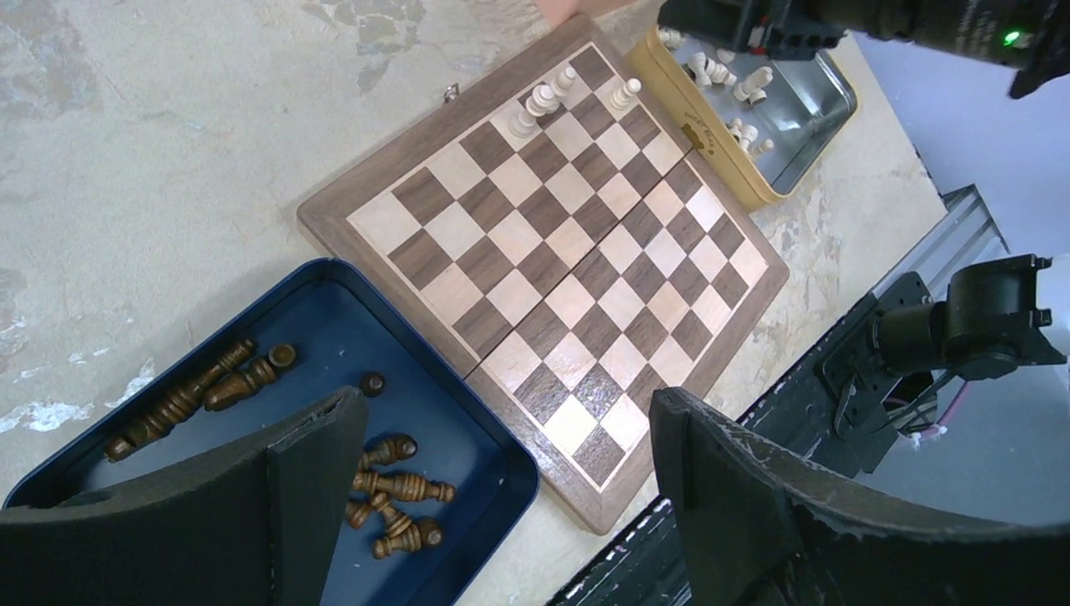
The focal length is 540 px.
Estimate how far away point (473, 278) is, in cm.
35.6
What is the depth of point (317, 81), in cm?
36.3
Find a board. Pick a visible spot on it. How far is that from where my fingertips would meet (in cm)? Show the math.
Where the fingertips would meet: pixel (514, 400), depth: about 14.8 cm
Board: pixel (569, 258), depth: about 38.9 cm
Ahead = object depth - fingertip depth = 38.9 - 14.8 = 24.1 cm
Right of the fingertips: about 2.7 cm
Down from the fingertips: about -6.1 cm
Straight-line distance = sqrt(ahead^2 + right^2 + down^2) = sqrt(24.1^2 + 2.7^2 + (-6.1)^2) = 25.0 cm
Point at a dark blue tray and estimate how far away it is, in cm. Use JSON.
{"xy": [321, 312], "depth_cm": 33.2}
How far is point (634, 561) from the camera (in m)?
0.390
